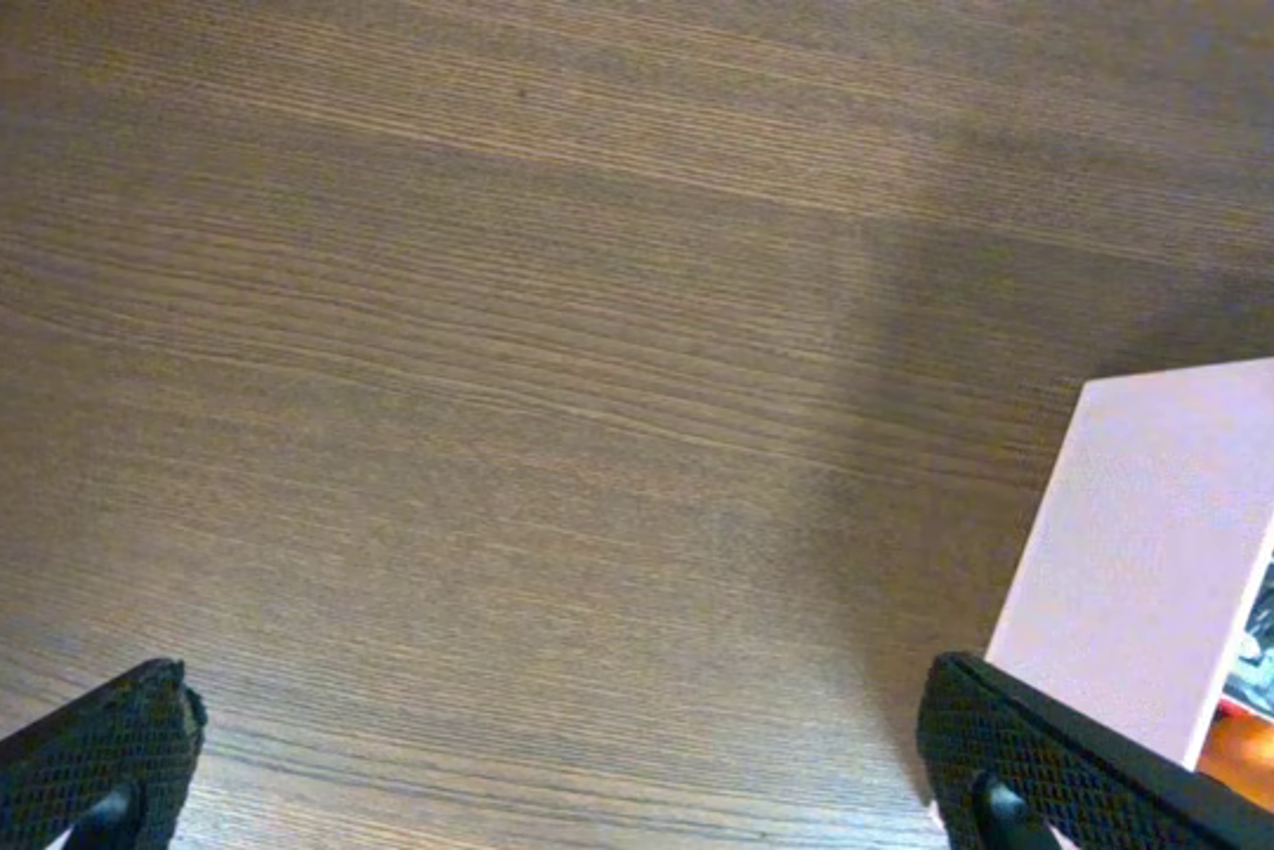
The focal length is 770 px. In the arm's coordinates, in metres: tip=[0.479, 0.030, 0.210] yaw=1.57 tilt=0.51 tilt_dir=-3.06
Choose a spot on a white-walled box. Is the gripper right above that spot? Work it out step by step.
White-walled box: pixel (1187, 437)
Going straight down, the gripper lands at: (584, 538)
Error right in the picture ≈ 0.193 m
Error up in the picture ≈ 0.040 m
Picture right, in the arm's axes = (cos(yaw), sin(yaw)) = (cos(1.57), sin(1.57)) = (0.001, 1.000)
Picture up, in the arm's axes = (-sin(yaw), cos(yaw)) = (-1.000, 0.001)
Move = error right * picture right + error up * picture up = 0.193 * (0.001, 1.000) + 0.040 * (-1.000, 0.001) = (-0.040, 0.193) m
New position = tip + move = (0.479, 0.030) + (-0.040, 0.193) = (0.439, 0.223) m
Length of the move = sqrt((-0.040)^2 + 0.193^2) = 0.197 m
Lined up (within 0.02 m)? 0.197 >= 0.02, so no
